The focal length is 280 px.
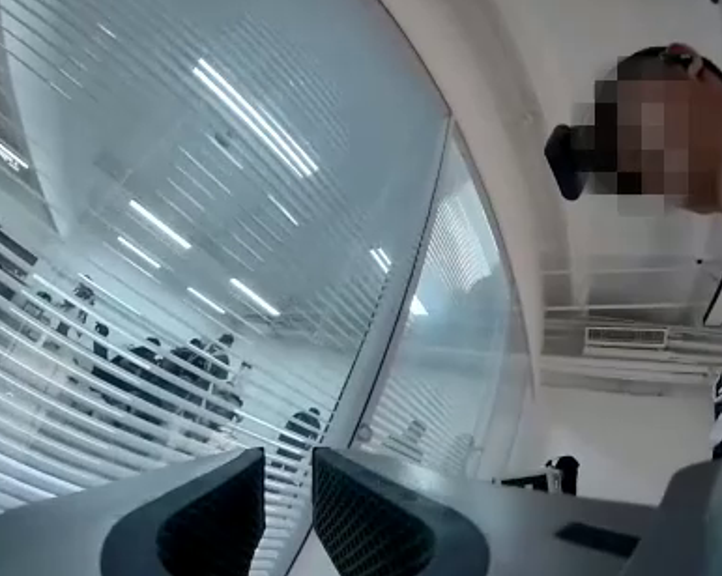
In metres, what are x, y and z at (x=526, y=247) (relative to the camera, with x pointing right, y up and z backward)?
(1.344, 0.334, -2.239)

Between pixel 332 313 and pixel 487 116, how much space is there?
73.04 inches

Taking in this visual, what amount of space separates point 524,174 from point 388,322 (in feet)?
7.64

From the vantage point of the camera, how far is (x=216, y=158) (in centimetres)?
33.2

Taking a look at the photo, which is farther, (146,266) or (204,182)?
(204,182)

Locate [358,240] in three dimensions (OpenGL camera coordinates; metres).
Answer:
(-0.004, 0.093, -0.554)

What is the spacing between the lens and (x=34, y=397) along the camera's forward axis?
0.15 meters

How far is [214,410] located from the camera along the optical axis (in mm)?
310

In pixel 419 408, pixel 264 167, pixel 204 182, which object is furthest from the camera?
pixel 419 408

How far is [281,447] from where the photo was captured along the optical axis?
1.274 ft

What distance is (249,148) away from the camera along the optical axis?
37.5 cm

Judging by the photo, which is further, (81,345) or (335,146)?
(335,146)

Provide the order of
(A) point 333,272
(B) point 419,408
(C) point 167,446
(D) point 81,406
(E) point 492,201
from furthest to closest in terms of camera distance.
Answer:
(E) point 492,201 > (B) point 419,408 > (A) point 333,272 > (C) point 167,446 > (D) point 81,406

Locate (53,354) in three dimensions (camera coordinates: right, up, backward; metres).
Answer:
(-0.302, -0.061, -0.171)

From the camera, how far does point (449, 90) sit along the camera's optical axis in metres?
1.06

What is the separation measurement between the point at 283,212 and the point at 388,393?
1.367 ft

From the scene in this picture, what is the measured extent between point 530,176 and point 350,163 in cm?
231.6

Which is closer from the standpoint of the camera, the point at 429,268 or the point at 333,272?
the point at 333,272

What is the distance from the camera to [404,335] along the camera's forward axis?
25.06 inches

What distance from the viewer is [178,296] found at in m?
0.29

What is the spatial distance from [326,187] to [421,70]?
2.585ft

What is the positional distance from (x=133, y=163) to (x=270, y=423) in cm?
40.0

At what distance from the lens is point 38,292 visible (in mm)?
164
